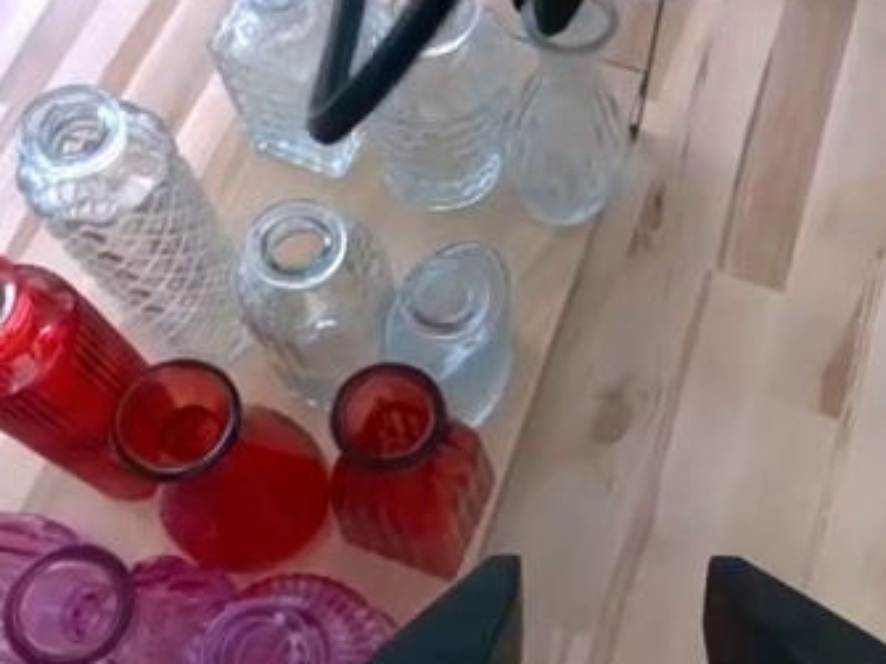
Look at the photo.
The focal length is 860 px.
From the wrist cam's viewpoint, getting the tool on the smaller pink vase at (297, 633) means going down.
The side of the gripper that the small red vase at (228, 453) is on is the left.
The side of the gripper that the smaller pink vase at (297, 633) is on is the left.
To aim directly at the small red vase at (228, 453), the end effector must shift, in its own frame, down.
